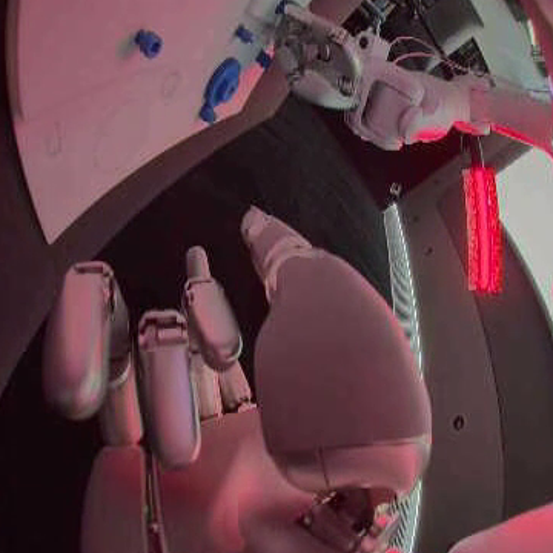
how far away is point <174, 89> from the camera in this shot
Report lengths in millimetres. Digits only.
162
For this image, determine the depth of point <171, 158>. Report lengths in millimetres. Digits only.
278
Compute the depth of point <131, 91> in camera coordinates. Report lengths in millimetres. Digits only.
113
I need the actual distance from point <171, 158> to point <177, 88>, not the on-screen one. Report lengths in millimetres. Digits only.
132
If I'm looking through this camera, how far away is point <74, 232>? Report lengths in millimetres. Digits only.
151
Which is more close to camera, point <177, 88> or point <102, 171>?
point <102, 171>
